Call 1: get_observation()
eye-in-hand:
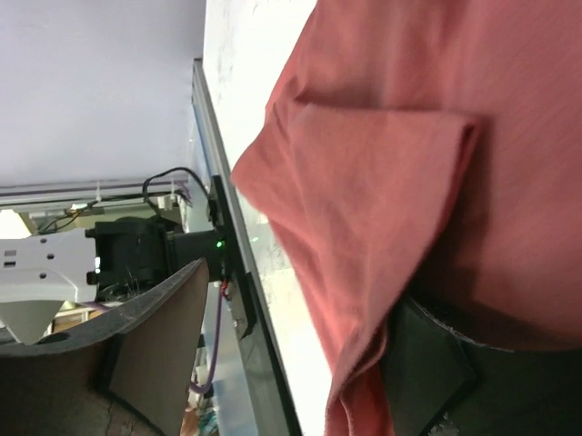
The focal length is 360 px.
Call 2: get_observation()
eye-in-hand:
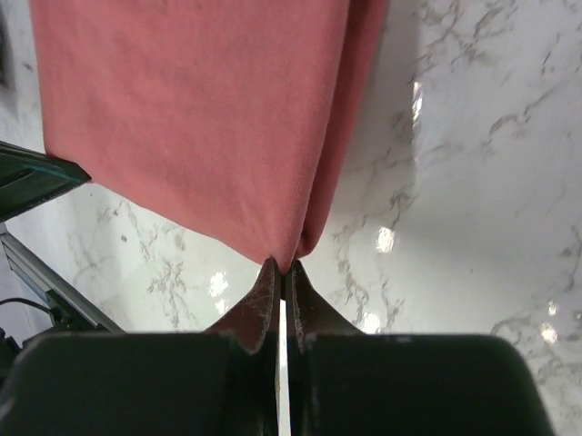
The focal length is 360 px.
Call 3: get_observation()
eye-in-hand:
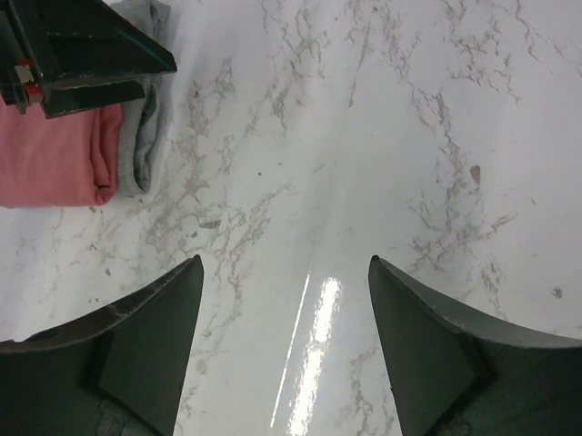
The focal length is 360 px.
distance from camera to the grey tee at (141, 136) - 0.398 meters
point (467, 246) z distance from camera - 0.254 meters
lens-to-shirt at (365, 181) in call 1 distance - 0.132 meters
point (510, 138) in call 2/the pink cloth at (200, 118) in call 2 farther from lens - the pink cloth at (200, 118) in call 2
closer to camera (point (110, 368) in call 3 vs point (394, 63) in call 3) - point (110, 368) in call 3
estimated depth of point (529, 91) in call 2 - 0.113 meters
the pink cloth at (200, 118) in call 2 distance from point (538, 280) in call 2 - 0.165 meters
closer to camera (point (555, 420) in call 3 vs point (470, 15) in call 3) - point (555, 420) in call 3
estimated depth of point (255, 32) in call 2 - 0.150 meters
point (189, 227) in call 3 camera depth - 0.366 meters
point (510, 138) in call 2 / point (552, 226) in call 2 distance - 0.034 meters
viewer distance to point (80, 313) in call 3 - 0.410 meters
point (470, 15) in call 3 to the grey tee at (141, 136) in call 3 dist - 0.341 meters
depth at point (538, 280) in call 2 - 0.129 meters
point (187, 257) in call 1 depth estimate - 0.392 meters
